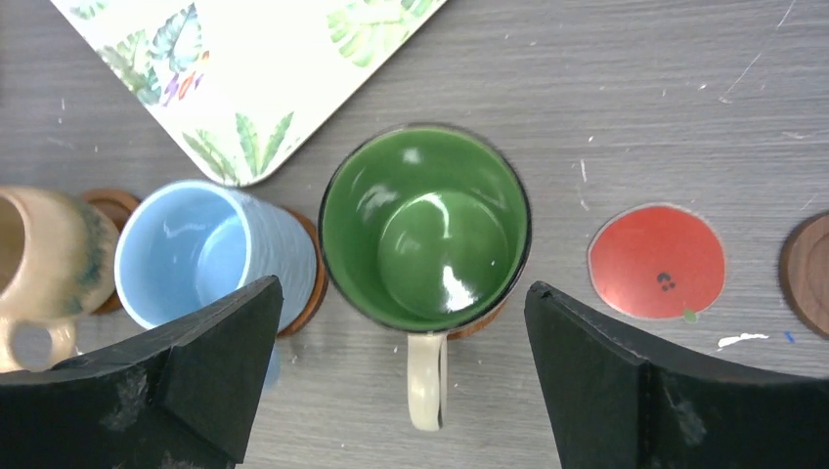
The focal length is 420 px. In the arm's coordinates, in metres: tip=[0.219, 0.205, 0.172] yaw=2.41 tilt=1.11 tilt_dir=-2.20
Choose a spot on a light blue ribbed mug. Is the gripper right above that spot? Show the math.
Light blue ribbed mug: at (208, 238)
Where the gripper would land: (445, 312)
Gap right in the picture ≈ -0.164 m
Gap up in the picture ≈ 0.051 m
Picture right, in the arm's axes = (cos(yaw), sin(yaw)) = (cos(2.41), sin(2.41)) = (-0.744, 0.668)
Picture up, in the arm's axes = (-sin(yaw), cos(yaw)) = (-0.668, -0.744)
Move = gap right · picture right + gap up · picture up = -0.164 · (-0.744, 0.668) + 0.051 · (-0.668, -0.744) = (0.088, -0.147) m
Target = tip + move = (0.219, 0.205) + (0.088, -0.147) = (0.307, 0.058) m
Distance to move = √(0.088² + (-0.147)²) = 0.171 m
Lined up (within 0.02 m)? 0.171 ≥ 0.02, so no
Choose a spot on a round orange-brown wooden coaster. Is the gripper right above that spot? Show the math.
Round orange-brown wooden coaster: at (300, 324)
Where the gripper would land: (445, 312)
Gap right in the picture ≈ -0.109 m
Gap up in the picture ≈ -0.008 m
Picture right, in the arm's axes = (cos(yaw), sin(yaw)) = (cos(2.41), sin(2.41)) = (-0.744, 0.668)
Picture up, in the arm's axes = (-sin(yaw), cos(yaw)) = (-0.668, -0.744)
Move = gap right · picture right + gap up · picture up = -0.109 · (-0.744, 0.668) + (-0.008) · (-0.668, -0.744) = (0.086, -0.067) m
Target = tip + move = (0.219, 0.205) + (0.086, -0.067) = (0.305, 0.138) m
Distance to move = √(0.086² + (-0.067)²) = 0.109 m
Lined up (within 0.02 m)? 0.109 ≥ 0.02, so no
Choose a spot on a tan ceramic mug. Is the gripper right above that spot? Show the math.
Tan ceramic mug: at (59, 234)
Where the gripper would land: (445, 312)
Gap right in the picture ≈ -0.252 m
Gap up in the picture ≈ 0.050 m
Picture right, in the arm's axes = (cos(yaw), sin(yaw)) = (cos(2.41), sin(2.41)) = (-0.744, 0.668)
Picture up, in the arm's axes = (-sin(yaw), cos(yaw)) = (-0.668, -0.744)
Move = gap right · picture right + gap up · picture up = -0.252 · (-0.744, 0.668) + 0.050 · (-0.668, -0.744) = (0.154, -0.206) m
Target = tip + move = (0.219, 0.205) + (0.154, -0.206) = (0.373, -0.001) m
Distance to move = √(0.154² + (-0.206)²) = 0.257 m
Lined up (within 0.02 m)? 0.257 ≥ 0.02, so no
